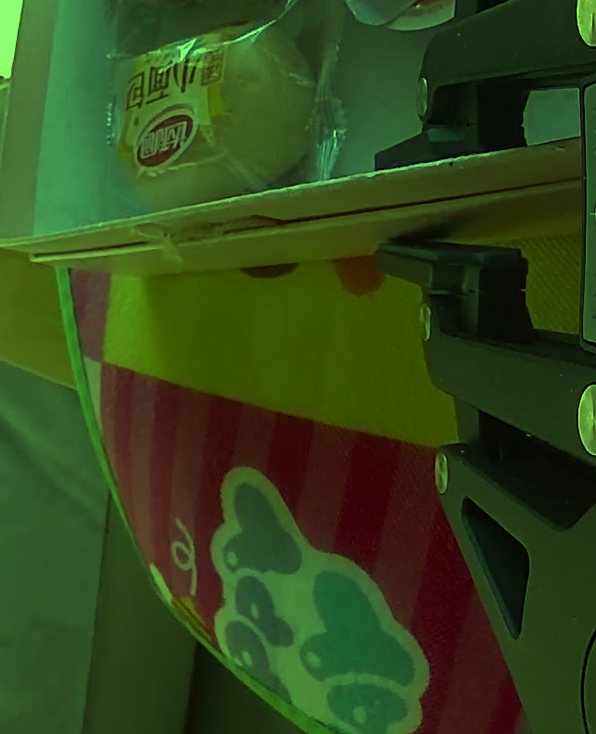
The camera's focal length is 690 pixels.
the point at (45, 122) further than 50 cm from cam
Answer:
nope
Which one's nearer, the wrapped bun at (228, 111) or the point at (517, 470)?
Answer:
The point at (517, 470) is in front.
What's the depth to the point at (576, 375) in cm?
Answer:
6.7 cm from the camera.
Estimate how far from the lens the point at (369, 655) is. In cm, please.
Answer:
About 19.1 cm from the camera.
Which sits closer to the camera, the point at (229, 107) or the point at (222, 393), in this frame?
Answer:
The point at (229, 107), it seems.
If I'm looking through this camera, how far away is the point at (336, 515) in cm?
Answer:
About 19.9 cm.
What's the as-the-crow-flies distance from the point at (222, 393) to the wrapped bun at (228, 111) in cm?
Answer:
Approximately 9.4 cm.
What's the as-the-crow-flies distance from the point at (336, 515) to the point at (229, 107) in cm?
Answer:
Just about 12.0 cm.
